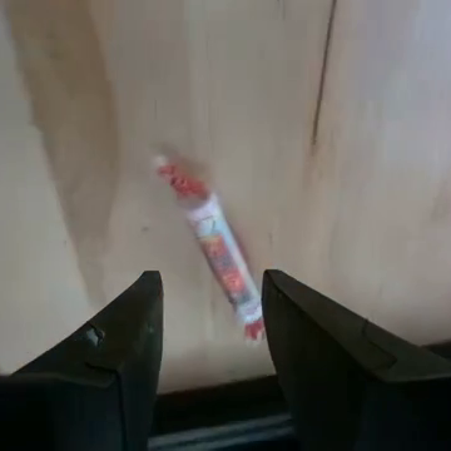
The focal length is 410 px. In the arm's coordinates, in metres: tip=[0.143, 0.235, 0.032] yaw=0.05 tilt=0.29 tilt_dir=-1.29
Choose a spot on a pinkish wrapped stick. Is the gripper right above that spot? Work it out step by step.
Pinkish wrapped stick: at (217, 246)
Where the gripper would land: (208, 217)
Offset right in the image ≈ 0.003 m
Offset up in the image ≈ -0.014 m
Image right, in the arm's axes = (cos(yaw), sin(yaw)) = (cos(0.05), sin(0.05)) = (0.999, 0.050)
Image up, in the arm's axes = (-sin(yaw), cos(yaw)) = (-0.050, 0.999)
Move = offset right × image right + offset up × image up = 0.003 × (0.999, 0.050) + (-0.014) × (-0.050, 0.999) = (0.004, -0.014) m
Target = tip + move = (0.143, 0.235) + (0.004, -0.014) = (0.147, 0.221) m
Distance to move = √(0.004² + (-0.014)²) = 0.015 m
Lined up (within 0.02 m)? 0.015 < 0.02, so yes
